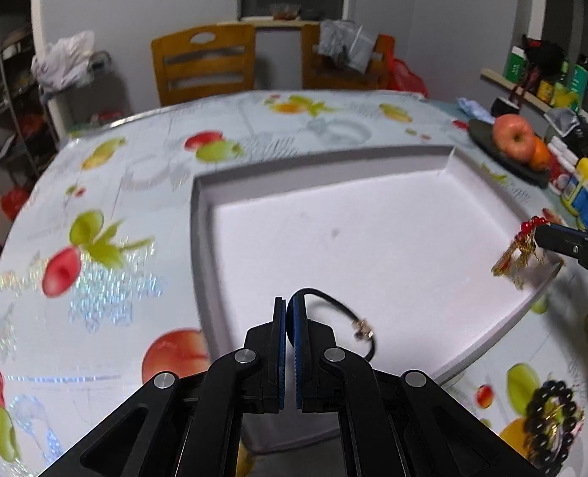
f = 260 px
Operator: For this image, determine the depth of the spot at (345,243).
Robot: 7.7 inches
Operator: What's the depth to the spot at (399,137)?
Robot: 13.5 inches
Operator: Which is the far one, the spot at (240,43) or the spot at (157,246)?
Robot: the spot at (240,43)
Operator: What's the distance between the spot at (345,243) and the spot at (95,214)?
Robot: 9.6 inches
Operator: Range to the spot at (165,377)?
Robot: 2.5 inches
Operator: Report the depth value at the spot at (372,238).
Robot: 7.9 inches
